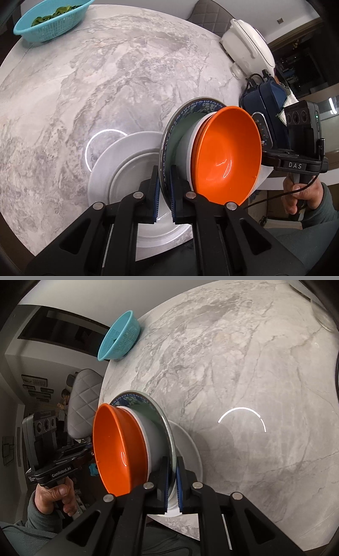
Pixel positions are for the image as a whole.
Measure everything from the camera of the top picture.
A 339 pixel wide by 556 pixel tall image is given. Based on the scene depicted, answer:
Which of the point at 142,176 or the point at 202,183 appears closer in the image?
the point at 202,183

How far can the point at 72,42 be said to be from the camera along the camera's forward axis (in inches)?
7.80

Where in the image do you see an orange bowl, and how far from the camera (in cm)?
(227, 157), 15.7 cm

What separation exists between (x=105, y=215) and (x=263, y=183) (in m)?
1.994

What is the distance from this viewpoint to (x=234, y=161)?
0.516 ft

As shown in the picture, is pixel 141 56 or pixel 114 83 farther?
pixel 141 56

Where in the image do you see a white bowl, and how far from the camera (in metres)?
(189, 144), 0.106 metres

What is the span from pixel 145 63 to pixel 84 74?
14.3cm

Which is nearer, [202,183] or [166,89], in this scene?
[202,183]

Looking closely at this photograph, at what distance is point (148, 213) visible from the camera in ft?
0.226

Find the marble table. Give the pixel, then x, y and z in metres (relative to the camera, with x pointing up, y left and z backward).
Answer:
(95, 84), at (0.102, 0.138, -0.218)

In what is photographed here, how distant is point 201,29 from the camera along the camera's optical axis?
465 mm

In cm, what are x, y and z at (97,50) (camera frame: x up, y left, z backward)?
(20.1, 15.9, -22.8)

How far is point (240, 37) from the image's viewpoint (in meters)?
0.363

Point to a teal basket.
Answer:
(50, 19)

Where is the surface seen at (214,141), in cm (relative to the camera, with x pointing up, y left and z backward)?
(-0.6, -5.8, -14.8)

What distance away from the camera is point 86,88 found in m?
0.209

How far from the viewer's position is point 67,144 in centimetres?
17.9

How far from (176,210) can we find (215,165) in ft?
0.321

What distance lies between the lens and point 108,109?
22.4 cm

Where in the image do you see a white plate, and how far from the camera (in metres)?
(125, 161), 0.197 metres

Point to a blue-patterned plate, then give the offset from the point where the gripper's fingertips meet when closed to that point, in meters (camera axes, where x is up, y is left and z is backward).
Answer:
(180, 118), offset (0.052, -0.015, 0.003)

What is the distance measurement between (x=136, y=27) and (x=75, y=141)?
14.38 inches
